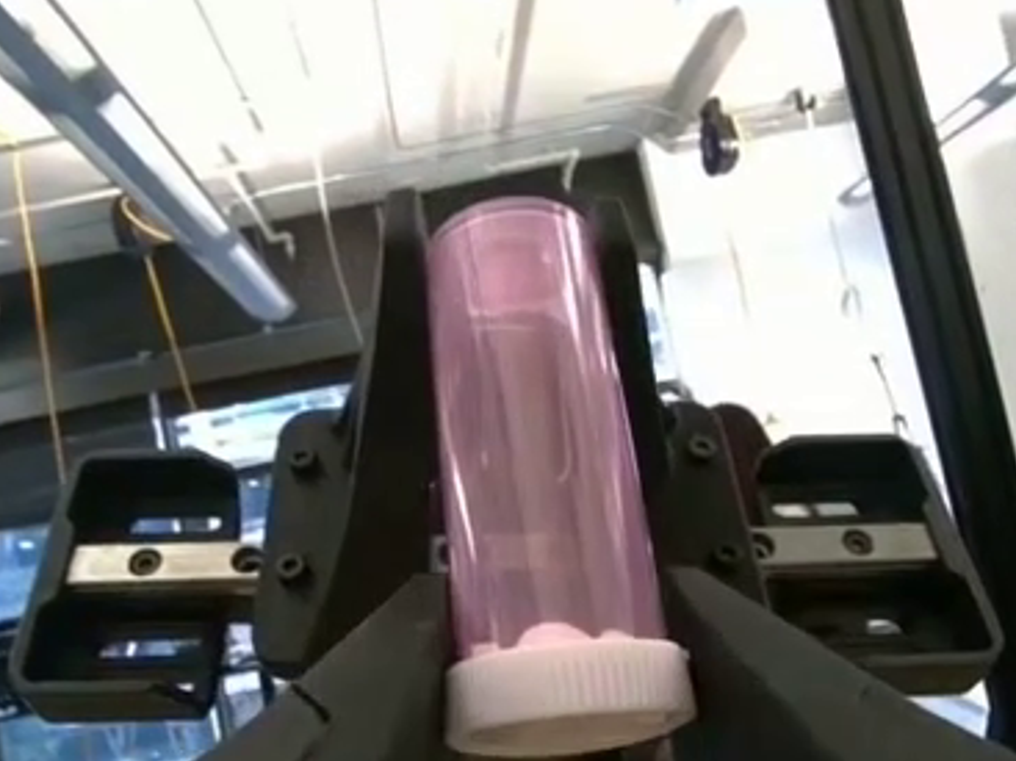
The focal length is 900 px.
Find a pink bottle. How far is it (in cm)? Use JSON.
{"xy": [571, 676], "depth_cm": 8.1}
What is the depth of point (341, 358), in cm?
419.1
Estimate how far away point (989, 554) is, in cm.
56.1
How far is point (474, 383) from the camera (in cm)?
9.8
